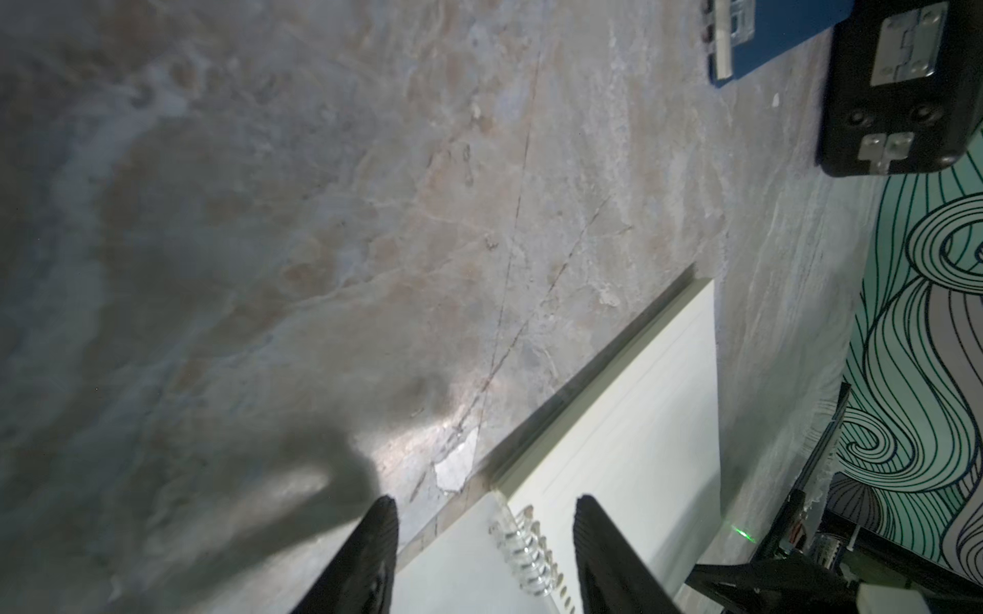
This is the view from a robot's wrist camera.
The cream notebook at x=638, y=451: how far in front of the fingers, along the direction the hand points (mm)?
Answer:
around 68mm
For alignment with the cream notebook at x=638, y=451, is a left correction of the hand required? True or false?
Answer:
false
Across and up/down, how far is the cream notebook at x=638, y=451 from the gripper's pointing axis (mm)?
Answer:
right: 80mm / down: 54mm
